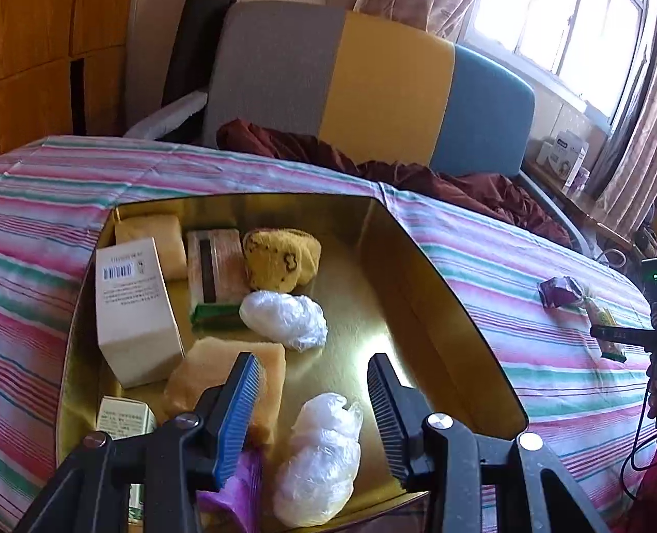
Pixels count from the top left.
Compare the depth of the purple wrapper at column 242, row 499 and the brown striped packet at column 216, row 271; which is closer to the camera? Answer in a sentence. Between the purple wrapper at column 242, row 499 and the brown striped packet at column 216, row 271, the one more in the foreground is the purple wrapper.
Report the depth value at the white barcoded box at column 134, row 308. No need to be exact. Answer in a sentence. The range from the camera to the white barcoded box at column 134, row 308 is 16 cm.
How much distance lies between the point at column 354, row 184 and the gold tray at column 414, row 294, point to point? No need to be exact. Answer in a sentence. The estimated distance from the gold tray at column 414, row 294 to the point at column 354, row 184 is 25 cm.
What's the depth of the gold tray at column 414, row 294 in this frame? No need to be exact. Answer in a sentence. From where the picture was taken, the gold tray at column 414, row 294 is about 29 cm away.
Estimate depth: the point at column 141, row 128. No need to be exact. Answer in a sentence. The camera is separated from the point at column 141, row 128 by 57 cm.
